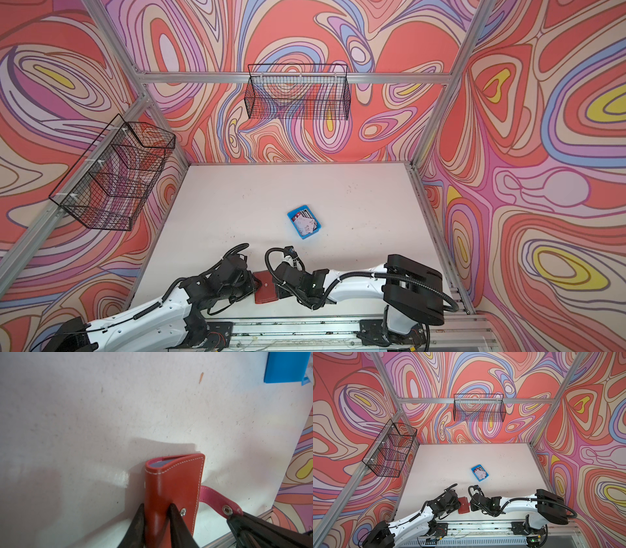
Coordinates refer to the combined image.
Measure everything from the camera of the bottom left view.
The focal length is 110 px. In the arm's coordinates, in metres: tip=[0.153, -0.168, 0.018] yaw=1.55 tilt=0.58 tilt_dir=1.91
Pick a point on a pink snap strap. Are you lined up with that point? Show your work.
Pink snap strap: at (215, 497)
Where the gripper would land: (156, 511)
Error right in the picture: about 0.073 m
Error up in the picture: about -0.011 m, ignoring height (the point only appears above the landing spot because of the viewpoint)
Picture right, in the arm's axes = (cos(yaw), sin(yaw)) = (cos(1.55), sin(1.55)) = (0.021, 1.000)
Picture up, in the arm's axes = (-sin(yaw), cos(yaw)) = (-1.000, 0.021)
Move = error right * picture right + error up * picture up = 0.073 * (0.021, 1.000) + (-0.011) * (-1.000, 0.021) = (0.013, 0.073) m
Target = tip + move = (0.153, -0.168) + (0.013, 0.073) = (0.166, -0.095) m
Length of the move = sqrt(0.013^2 + 0.073^2) = 0.074 m
Lined up (within 0.02 m)? 0.074 >= 0.02, so no
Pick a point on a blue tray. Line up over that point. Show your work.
Blue tray: at (286, 367)
Where the gripper would land: (156, 511)
Error right in the picture: about 0.189 m
Error up in the picture: about 0.131 m
Picture right, in the arm's axes = (cos(yaw), sin(yaw)) = (cos(1.55), sin(1.55)) = (0.021, 1.000)
Picture up, in the arm's axes = (-sin(yaw), cos(yaw)) = (-1.000, 0.021)
Move = error right * picture right + error up * picture up = 0.189 * (0.021, 1.000) + 0.131 * (-1.000, 0.021) = (-0.127, 0.192) m
Target = tip + move = (0.153, -0.168) + (-0.127, 0.192) = (0.026, 0.024) m
Length of the move = sqrt((-0.127)^2 + 0.192^2) = 0.230 m
Lined up before the move (within 0.02 m)? 0.230 >= 0.02, so no
